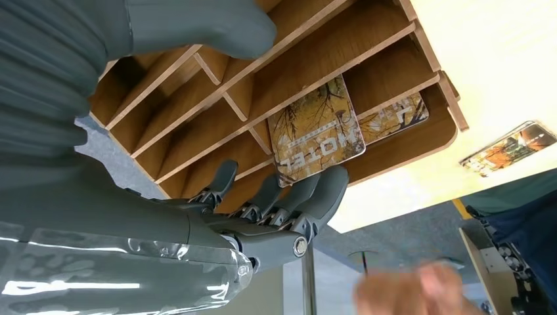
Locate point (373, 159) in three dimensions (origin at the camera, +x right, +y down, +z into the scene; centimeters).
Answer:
(5.1, 0.2, 15.7)

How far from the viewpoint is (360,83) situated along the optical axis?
156 millimetres

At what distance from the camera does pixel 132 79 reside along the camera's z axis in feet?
0.712

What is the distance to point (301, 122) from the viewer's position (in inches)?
6.23

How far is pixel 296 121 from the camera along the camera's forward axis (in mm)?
160

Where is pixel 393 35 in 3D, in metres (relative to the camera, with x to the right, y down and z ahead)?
(0.047, -0.049, 0.119)

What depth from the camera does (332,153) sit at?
0.145 m

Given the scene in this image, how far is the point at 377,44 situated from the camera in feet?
0.401

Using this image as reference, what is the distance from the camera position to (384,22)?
5.08 inches

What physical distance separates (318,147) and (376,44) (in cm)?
5.4

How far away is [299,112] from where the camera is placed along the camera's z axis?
16.0cm

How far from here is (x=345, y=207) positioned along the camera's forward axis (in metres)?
0.469

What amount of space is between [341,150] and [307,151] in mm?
19

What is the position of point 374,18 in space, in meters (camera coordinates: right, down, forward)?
(0.046, -0.066, 0.138)

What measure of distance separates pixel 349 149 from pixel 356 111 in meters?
0.020
